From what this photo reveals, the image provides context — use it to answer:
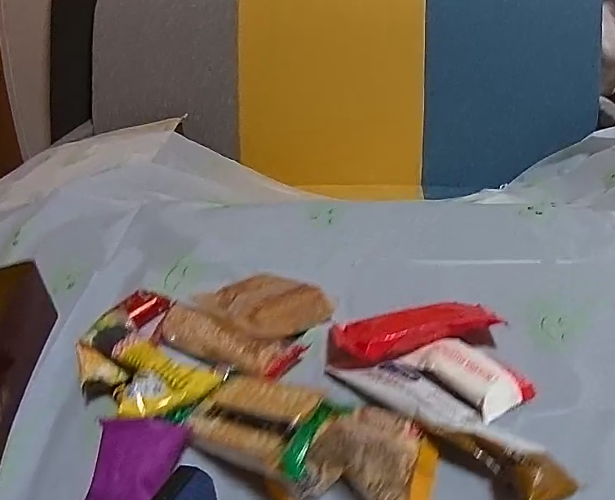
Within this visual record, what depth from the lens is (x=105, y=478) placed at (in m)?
0.224

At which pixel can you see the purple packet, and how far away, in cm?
(130, 466), 22.8 cm

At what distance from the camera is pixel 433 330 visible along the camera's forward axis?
0.317 m

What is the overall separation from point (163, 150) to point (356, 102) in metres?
0.391

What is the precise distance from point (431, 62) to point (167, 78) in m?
0.556

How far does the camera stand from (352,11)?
929 mm

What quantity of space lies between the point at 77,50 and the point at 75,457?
1.165 metres

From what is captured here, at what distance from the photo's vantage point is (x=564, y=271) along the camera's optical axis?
39.1cm

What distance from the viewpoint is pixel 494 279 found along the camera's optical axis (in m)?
0.390

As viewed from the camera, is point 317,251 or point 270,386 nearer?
point 270,386

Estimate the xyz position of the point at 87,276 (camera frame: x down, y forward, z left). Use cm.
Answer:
(1.9, 44.8, 21.2)

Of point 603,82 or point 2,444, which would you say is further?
point 603,82

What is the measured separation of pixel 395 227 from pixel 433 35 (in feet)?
2.044

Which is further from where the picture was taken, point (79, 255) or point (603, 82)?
point (603, 82)

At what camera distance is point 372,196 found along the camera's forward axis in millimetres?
998

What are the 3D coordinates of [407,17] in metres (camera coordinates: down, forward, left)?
(-0.468, 0.913, -0.173)

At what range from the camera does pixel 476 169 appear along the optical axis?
977 millimetres

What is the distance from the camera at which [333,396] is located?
0.978 feet
